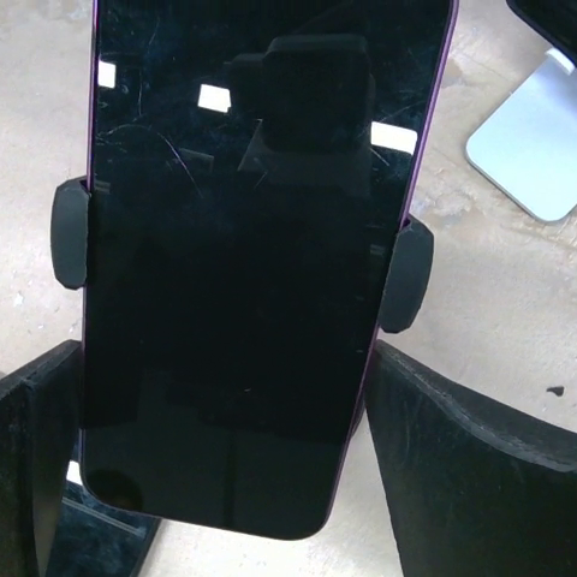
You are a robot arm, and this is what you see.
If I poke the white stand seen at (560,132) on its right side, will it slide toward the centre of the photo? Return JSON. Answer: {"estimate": "yes"}
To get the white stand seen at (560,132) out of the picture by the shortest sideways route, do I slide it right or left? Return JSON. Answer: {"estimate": "right"}
